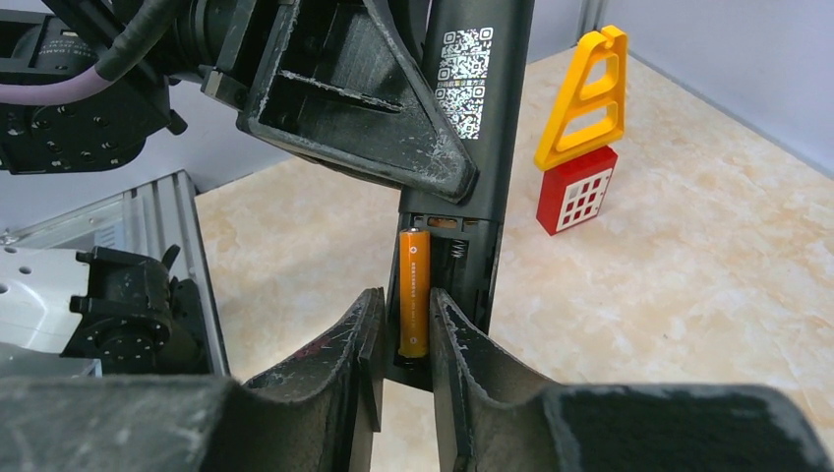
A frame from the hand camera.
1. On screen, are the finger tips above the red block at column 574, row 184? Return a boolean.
False.
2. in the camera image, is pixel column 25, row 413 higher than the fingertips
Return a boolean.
False.
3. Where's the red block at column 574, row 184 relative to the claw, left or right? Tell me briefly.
Should be right.
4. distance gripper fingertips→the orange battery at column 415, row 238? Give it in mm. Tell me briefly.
My estimate: 22 millimeters.
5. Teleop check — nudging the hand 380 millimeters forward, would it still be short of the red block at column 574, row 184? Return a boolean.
False
